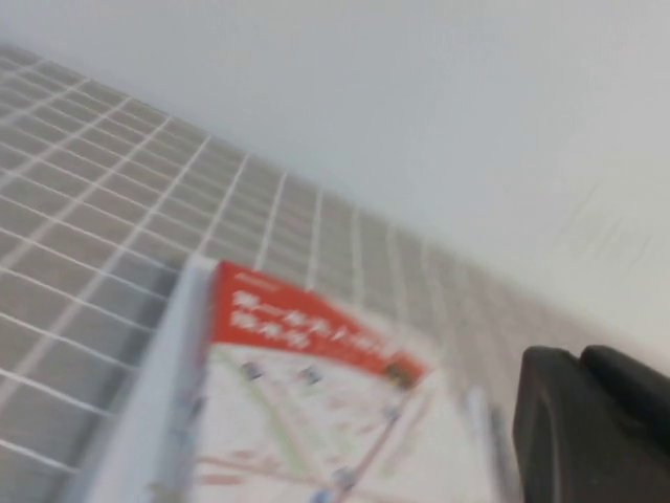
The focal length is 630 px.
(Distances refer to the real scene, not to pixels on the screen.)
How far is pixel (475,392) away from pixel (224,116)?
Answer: Close to 17.0 in.
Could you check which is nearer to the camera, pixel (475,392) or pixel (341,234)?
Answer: Pixel (475,392) is the nearer one.
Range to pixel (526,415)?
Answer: I'd say 4.6 in.
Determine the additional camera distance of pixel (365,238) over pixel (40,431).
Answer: Pixel (365,238) is farther by 16.2 in.
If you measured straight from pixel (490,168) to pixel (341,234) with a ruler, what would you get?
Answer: Estimated: 8.1 in.
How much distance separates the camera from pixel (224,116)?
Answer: Depth: 29.0 in.
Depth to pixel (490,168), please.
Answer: 29.4 in, roughly.
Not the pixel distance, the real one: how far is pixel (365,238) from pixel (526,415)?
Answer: Roughly 23.0 in.
